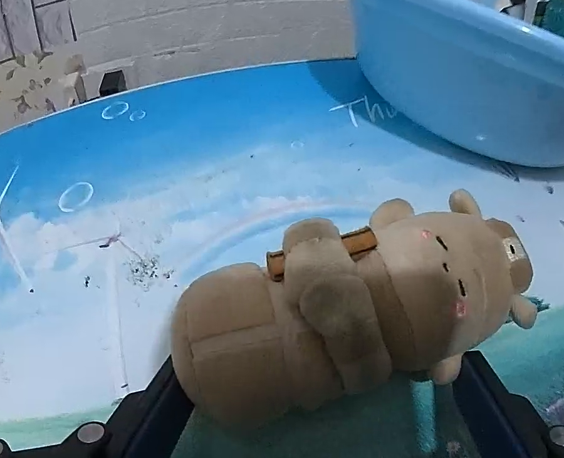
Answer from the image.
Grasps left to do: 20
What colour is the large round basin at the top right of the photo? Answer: The basin is light blue.
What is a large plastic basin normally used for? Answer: It is normally used for holding water or for washing things.
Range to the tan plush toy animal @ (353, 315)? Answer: The tan plush toy animal @ (353, 315) sits about 8.7 centimeters away.
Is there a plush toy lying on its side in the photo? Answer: Yes, a plush toy is lying on its side.
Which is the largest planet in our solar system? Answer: Jupiter is the largest planet in our solar system.
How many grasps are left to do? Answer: 20 grasps
